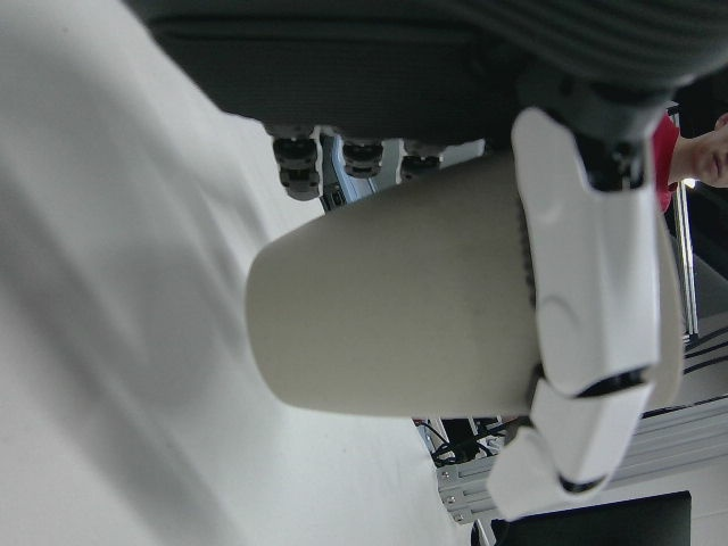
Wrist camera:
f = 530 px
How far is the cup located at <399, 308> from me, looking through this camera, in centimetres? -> Approximately 11.1 centimetres.
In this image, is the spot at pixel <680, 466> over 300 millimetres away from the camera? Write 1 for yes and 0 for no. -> 1
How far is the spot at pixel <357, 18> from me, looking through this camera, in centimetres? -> Approximately 7.4 centimetres.
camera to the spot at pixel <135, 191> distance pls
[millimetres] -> Approximately 187 millimetres.
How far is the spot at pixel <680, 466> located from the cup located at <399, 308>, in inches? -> Approximately 24.9 inches.
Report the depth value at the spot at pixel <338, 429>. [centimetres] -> Approximately 32.3 centimetres.
